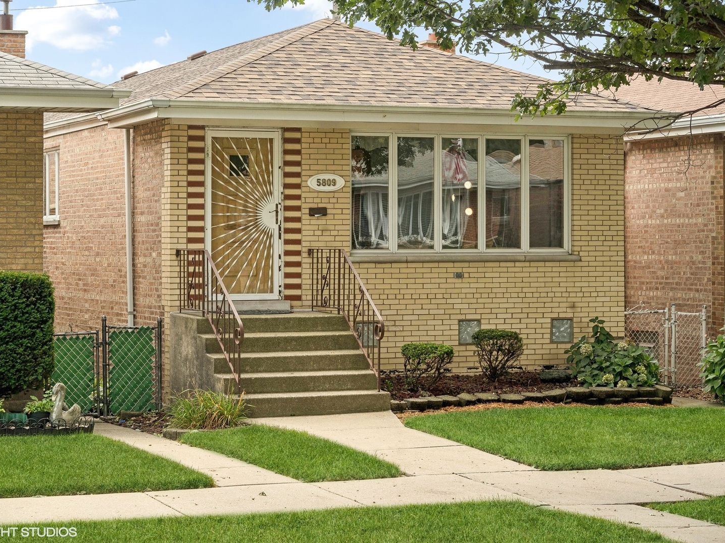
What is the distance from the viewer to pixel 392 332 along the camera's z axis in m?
14.2

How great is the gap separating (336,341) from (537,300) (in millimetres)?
3658

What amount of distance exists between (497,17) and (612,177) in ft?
23.6

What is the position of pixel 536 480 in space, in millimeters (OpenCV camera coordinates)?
(1426, 1714, 8375)

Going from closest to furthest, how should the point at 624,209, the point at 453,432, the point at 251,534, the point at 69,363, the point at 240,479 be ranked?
1. the point at 251,534
2. the point at 240,479
3. the point at 453,432
4. the point at 69,363
5. the point at 624,209

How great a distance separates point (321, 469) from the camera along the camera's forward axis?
8.51 meters

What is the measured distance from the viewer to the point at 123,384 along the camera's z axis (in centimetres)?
1273

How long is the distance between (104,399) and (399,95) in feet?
18.1

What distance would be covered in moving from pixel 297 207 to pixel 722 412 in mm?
5997

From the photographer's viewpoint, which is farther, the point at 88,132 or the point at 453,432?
the point at 88,132

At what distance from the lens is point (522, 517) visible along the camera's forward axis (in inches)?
278

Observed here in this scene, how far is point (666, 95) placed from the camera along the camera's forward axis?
1790 cm

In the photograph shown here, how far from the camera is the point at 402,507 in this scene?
7.34 m

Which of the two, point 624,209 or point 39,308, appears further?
point 624,209

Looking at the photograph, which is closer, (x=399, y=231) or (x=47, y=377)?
(x=47, y=377)

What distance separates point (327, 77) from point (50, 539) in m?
9.20

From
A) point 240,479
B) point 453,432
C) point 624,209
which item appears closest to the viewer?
point 240,479

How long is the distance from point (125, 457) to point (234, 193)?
5.53 meters

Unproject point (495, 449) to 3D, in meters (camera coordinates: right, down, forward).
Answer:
(1.24, 1.67, 9.57)

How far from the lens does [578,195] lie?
14816 millimetres

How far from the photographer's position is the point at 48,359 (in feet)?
37.7

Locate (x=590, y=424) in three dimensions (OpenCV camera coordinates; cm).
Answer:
(242, 162, 1086)

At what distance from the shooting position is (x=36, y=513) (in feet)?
23.2
